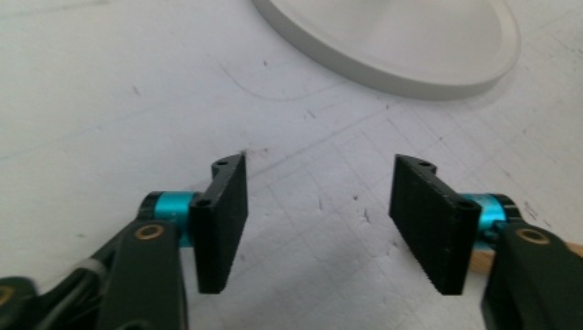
<question>I need to know if the spot at (293, 315) is closer than 2 in to the camera. Write 1 for yes and 0 for no.</question>
<answer>0</answer>
<question>From the camera, how far is the spot at (512, 58)? I need it in inches.</question>
<answer>8.0</answer>
<question>What's the distance from my viewpoint to the spot at (523, 113)? I need it in inches.</question>
<answer>7.6</answer>
<question>What's the camera's distance to the spot at (369, 80)? I need it in inches.</question>
<answer>6.7</answer>
<question>How far into the scene is the spot at (516, 95), counting from the camera? I need it in inches.</question>
<answer>8.0</answer>
<question>What depth would a depth sensor at the camera report for the spot at (495, 285)? I need it in inches.</question>
<answer>2.6</answer>
